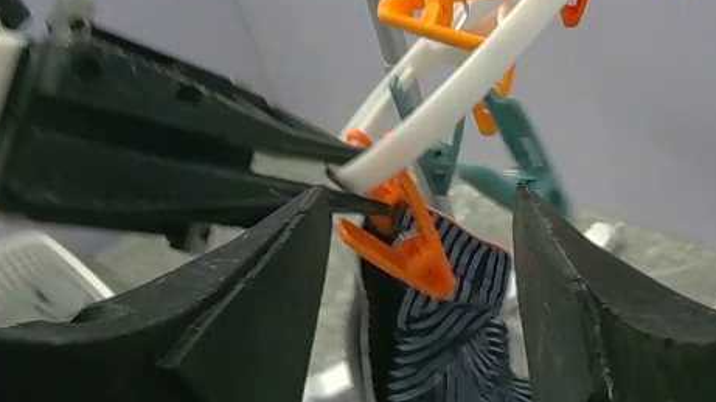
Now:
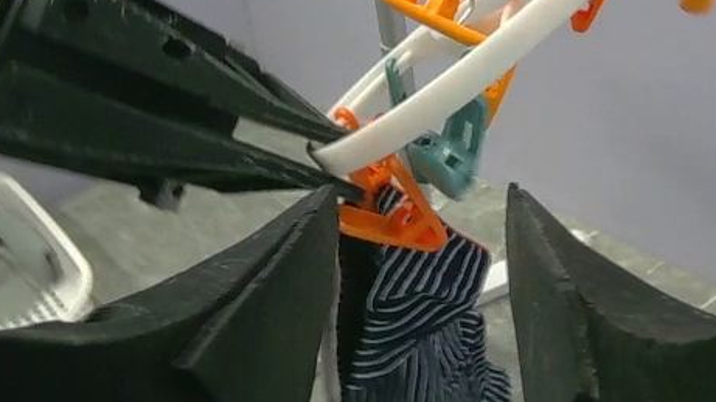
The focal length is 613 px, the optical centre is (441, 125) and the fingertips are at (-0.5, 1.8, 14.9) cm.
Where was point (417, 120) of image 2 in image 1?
[425, 131]
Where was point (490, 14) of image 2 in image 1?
[485, 17]
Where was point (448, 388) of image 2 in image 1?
[483, 400]
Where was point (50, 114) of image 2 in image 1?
[77, 173]
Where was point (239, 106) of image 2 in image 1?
[256, 140]
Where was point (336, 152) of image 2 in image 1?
[354, 172]
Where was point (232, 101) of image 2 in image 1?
[248, 137]
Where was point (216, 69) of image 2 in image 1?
[229, 107]
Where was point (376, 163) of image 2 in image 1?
[392, 179]
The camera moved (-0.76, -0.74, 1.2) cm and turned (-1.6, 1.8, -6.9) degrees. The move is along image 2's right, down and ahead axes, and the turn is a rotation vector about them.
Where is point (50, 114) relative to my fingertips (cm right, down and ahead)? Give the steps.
Match in image 1: (77, 173)
Lens distortion: small
With the camera's turn undone = (77, 173) rotated by (1.6, -1.8, 6.9) degrees = (49, 111)
Disparity in y = 111 - 114 = -3 px, too small to triangulate
Estimated depth ≈ 19.8 cm
Right of the camera ≈ -12.8 cm
Down from the camera ≈ -0.4 cm
From the fingertips = (right, down, depth) - fingertips = (-12.8, -0.4, 19.8) - (-0.5, 1.8, 14.9) = (-12.3, -2.2, 4.9) cm
Between the fingers? no
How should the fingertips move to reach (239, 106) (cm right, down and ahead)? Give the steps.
Match in image 1: (256, 140)
Lens distortion: small
With the camera's turn undone = (256, 140) rotated by (1.6, -1.8, 6.9) degrees = (235, 99)
Disparity in y = 99 - 106 = -7 px, too small to triangulate
Estimated depth ≈ 21.4 cm
Right of the camera = (x - centre x) · depth / focal length = (239 - 441) · 21.4 / 613 = -7.1 cm
Down from the camera = (y - centre y) · depth / focal length = (106 - 125) · 21.4 / 613 = -0.7 cm
From the fingertips = (right, down, depth) - fingertips = (-7.1, -0.7, 21.4) - (-0.5, 1.8, 14.9) = (-6.6, -2.5, 6.5) cm
Between the fingers? no
